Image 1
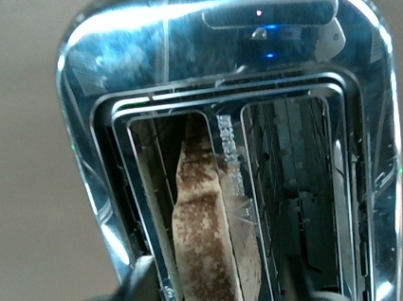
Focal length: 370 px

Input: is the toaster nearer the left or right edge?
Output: right
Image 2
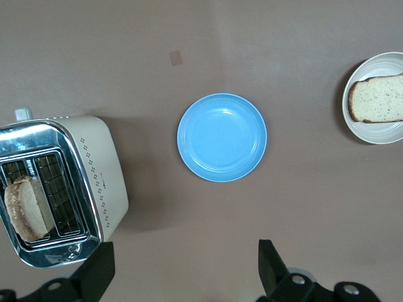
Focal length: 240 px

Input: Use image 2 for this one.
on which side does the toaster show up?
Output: left
